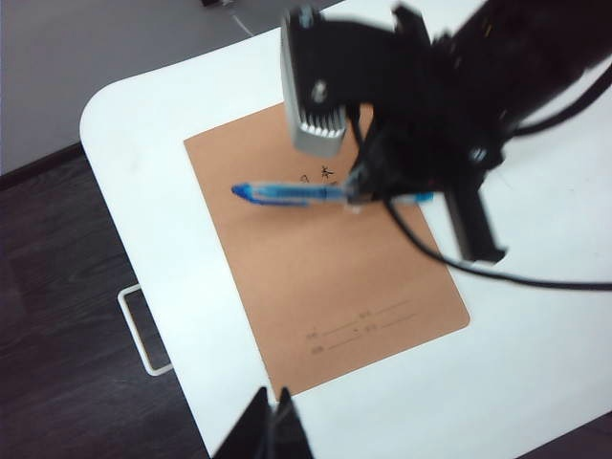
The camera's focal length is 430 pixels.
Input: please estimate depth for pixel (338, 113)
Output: 196 mm
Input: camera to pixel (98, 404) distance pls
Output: 1065 mm
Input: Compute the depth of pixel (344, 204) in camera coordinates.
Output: 398 mm
